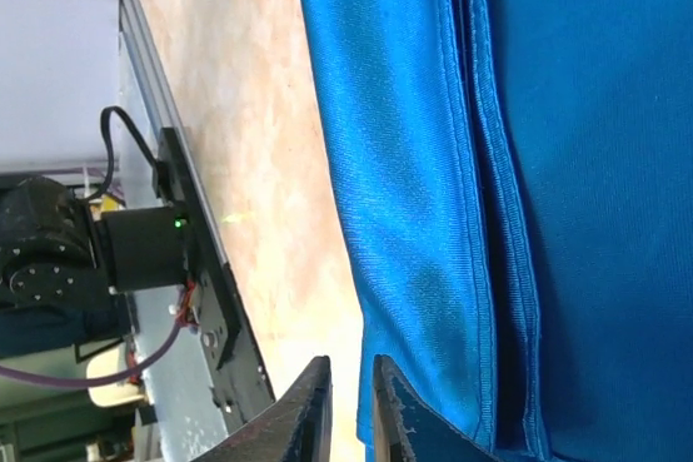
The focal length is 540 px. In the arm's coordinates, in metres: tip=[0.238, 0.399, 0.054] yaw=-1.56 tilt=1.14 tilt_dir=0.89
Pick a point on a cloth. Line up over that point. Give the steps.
Cloth: at (611, 152)
Where the gripper would land: (426, 348)
Offset right in the image: about 0.049 m
Offset up in the image: about 0.057 m
Image right, in the arm's axes = (cos(yaw), sin(yaw)) = (cos(-1.56), sin(-1.56)) = (0.011, -1.000)
Image up, in the arm's axes = (-sin(yaw), cos(yaw)) = (1.000, 0.011)
Move = offset right * image right + offset up * image up = 0.049 * (0.011, -1.000) + 0.057 * (1.000, 0.011) = (0.058, -0.048) m
Target = tip + move = (0.238, 0.399) + (0.058, -0.048) = (0.296, 0.351) m
Distance to move = sqrt(0.058^2 + (-0.048)^2) = 0.075 m
Lined up already (within 0.02 m)? 0.075 >= 0.02, so no
